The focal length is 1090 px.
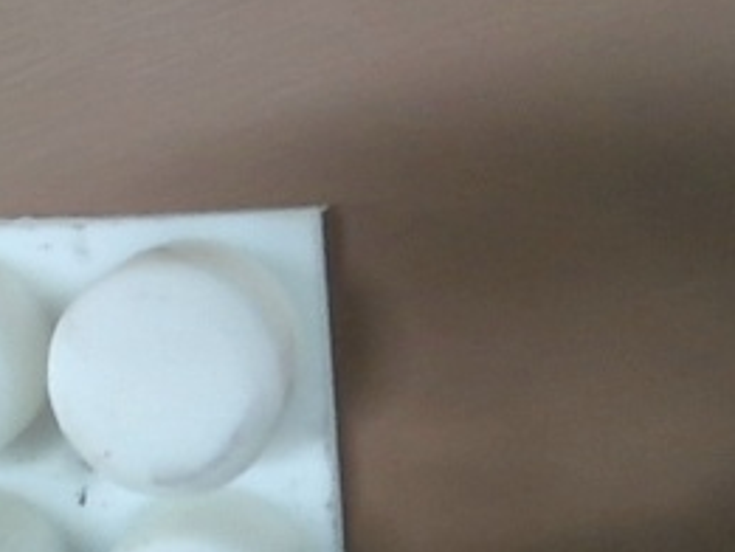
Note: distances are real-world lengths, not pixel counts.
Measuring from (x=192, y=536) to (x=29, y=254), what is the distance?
39mm

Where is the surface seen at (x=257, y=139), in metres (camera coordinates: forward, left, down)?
(0.139, 0.014, -0.018)

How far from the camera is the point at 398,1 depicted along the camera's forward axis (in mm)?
135

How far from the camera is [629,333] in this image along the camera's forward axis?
14.2 cm

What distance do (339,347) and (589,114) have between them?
44 millimetres

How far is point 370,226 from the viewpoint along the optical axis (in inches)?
5.58

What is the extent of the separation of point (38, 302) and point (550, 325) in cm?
6.5

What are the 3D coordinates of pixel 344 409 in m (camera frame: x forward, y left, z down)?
(0.147, 0.003, 0.018)

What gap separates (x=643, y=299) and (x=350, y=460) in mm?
43

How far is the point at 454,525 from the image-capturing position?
0.487 feet

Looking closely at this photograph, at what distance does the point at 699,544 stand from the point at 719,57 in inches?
2.44

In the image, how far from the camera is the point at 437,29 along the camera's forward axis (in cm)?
13.5

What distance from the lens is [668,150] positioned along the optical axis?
0.452 feet

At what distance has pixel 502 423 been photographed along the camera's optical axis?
0.475 ft

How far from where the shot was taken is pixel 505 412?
144mm

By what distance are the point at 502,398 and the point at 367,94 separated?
1.69 inches

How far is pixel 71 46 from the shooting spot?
5.46 inches

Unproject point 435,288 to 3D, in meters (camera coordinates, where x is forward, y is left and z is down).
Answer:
(0.143, -0.008, 0.001)
